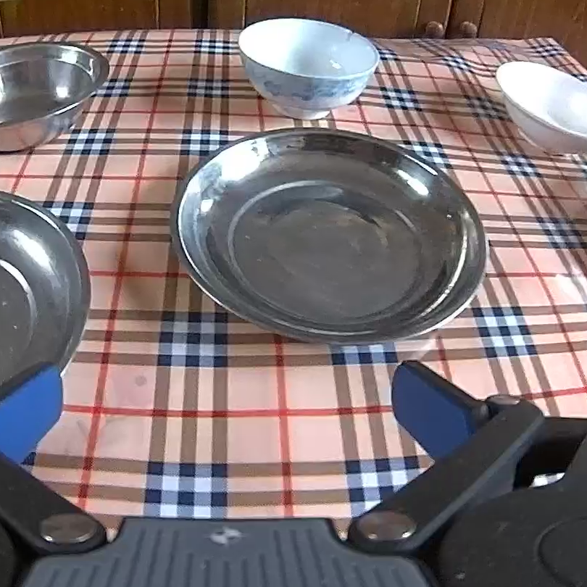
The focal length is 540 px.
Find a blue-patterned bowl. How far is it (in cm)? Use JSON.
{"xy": [330, 61], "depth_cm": 51.2}
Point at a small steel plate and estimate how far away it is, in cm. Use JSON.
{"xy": [322, 235], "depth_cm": 38.3}
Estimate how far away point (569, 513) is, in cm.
5.5
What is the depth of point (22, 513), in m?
0.061
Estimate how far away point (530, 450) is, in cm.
8.1
